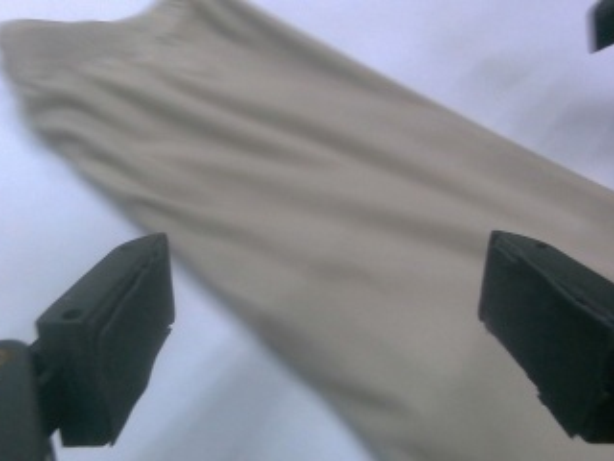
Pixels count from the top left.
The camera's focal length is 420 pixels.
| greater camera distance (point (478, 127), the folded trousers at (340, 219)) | Point (478, 127). |
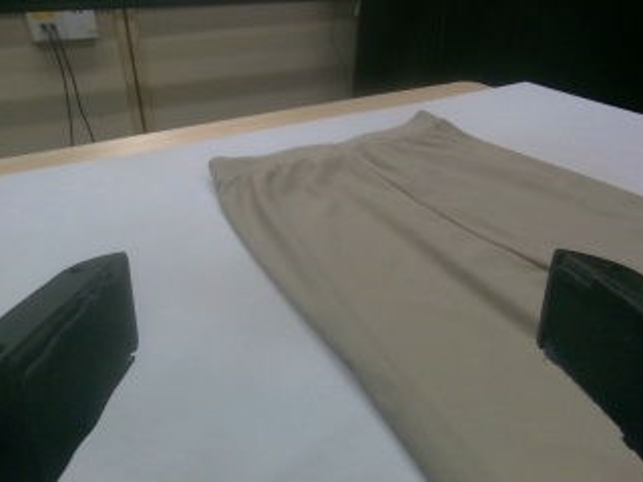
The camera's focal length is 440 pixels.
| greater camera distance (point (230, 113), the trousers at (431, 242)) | Point (230, 113). |
